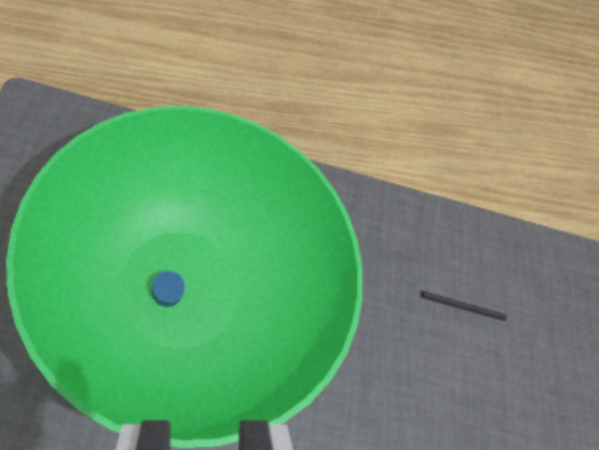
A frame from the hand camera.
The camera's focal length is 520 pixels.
(1) Find the gripper displacement, left-right and up-down in the camera view, that aligns it with pixel 277,129.
A) 5.8 centimeters right, 6.8 centimeters down B) 5.8 centimeters left, 6.8 centimeters up C) 5.8 centimeters right, 6.8 centimeters up D) 5.8 centimeters left, 6.8 centimeters down
Solution: C
(2) How far are the gripper fingertips from the bowl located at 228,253?
A) 43.5 centimeters B) 12.7 centimeters C) 23.5 centimeters D) 80.6 centimeters
Solution: C
(3) Where does the driver bit sit laterally compared with the fingertips?
A) 18.5 centimeters left B) 18.5 centimeters right
Solution: B
